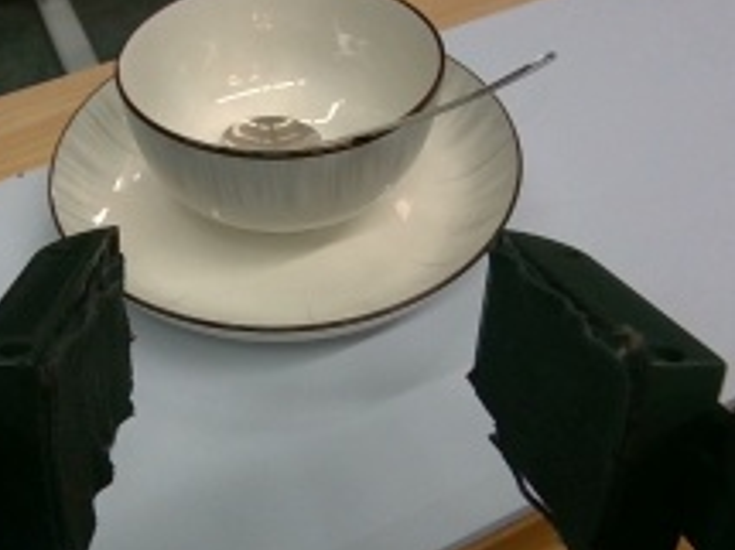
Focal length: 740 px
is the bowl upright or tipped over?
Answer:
upright
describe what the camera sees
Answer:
A cream bowl with a metal spoon in it sits on a matching dark-rimmed saucer on white paper, with two dark gripper fingers in front.
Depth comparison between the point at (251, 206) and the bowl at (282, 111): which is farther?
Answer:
Probably the bowl at (282, 111).
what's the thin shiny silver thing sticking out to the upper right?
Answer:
It's the handle of a metal spoon.
